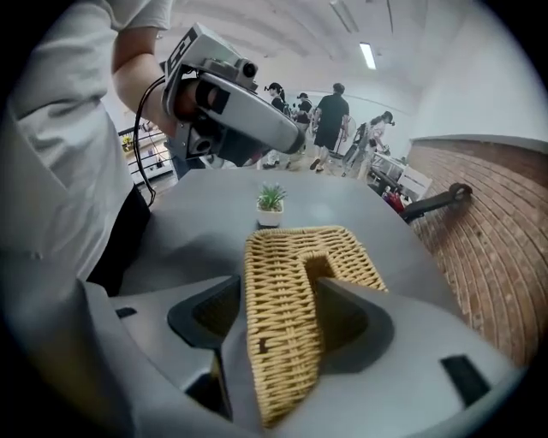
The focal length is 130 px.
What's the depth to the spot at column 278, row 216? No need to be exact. Around 262 mm
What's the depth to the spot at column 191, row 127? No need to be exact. Around 117 mm
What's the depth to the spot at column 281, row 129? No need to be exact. Around 84 mm
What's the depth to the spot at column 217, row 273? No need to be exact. Around 189 mm
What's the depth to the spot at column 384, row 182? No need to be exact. Around 829 mm
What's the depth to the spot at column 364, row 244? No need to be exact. Around 266 mm
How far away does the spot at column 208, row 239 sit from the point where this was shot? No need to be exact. Around 236 mm
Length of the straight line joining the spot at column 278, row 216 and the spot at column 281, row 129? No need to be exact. Around 189 mm
